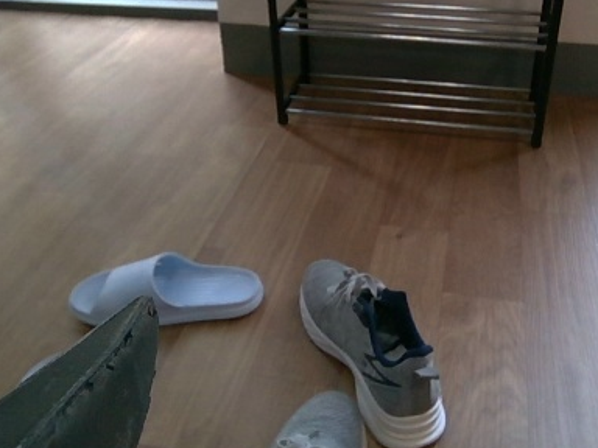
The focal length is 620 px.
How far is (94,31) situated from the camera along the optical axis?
1.677 meters

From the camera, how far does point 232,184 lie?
1.060m

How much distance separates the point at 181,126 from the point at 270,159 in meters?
0.222

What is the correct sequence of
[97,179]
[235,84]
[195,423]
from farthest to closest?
[235,84] → [97,179] → [195,423]

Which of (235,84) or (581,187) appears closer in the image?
(581,187)

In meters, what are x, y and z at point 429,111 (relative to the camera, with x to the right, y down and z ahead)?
(0.268, -0.233, 1.250)

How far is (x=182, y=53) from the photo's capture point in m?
1.537

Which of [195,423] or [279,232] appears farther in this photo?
[279,232]

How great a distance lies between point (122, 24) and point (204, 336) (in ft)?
3.988

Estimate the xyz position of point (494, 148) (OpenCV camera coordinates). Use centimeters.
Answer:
(36.2, -14.0, 111.5)

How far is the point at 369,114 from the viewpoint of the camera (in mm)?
1245

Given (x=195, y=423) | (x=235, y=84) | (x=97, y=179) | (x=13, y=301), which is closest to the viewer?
(x=195, y=423)

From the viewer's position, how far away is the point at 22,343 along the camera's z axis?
2.697 ft

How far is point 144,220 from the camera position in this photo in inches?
39.18

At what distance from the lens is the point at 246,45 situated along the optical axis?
4.527 feet

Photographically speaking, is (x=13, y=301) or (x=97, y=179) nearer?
(x=13, y=301)

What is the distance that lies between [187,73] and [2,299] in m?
0.730

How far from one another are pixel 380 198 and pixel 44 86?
844mm

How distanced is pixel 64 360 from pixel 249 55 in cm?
136.5

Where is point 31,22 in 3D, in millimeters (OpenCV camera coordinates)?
(-737, -561, 1757)

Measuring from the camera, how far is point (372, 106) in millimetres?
1273

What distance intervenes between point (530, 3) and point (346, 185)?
0.561 m

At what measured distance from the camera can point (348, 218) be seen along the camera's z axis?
0.968 m
